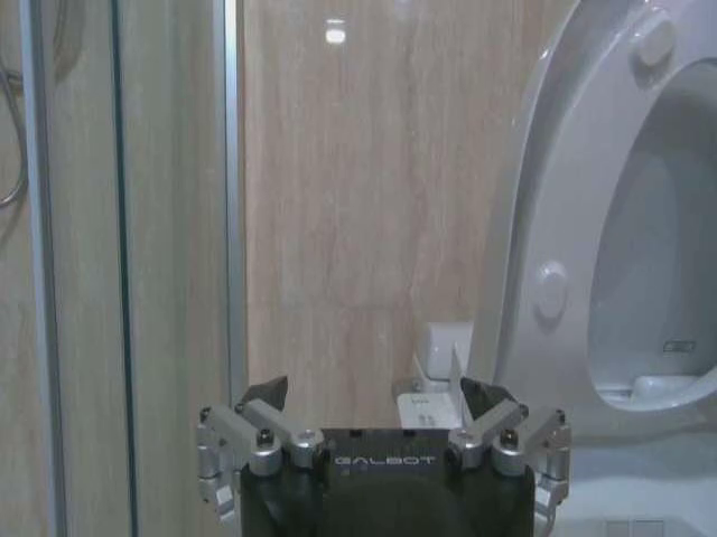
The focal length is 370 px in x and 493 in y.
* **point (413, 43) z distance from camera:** 31.7 in
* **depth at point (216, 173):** 29.8 in
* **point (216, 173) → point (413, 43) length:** 18.8 in
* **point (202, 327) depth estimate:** 26.9 in
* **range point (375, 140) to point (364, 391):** 16.7 in
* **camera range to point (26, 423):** 31.0 in
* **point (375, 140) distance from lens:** 31.9 in
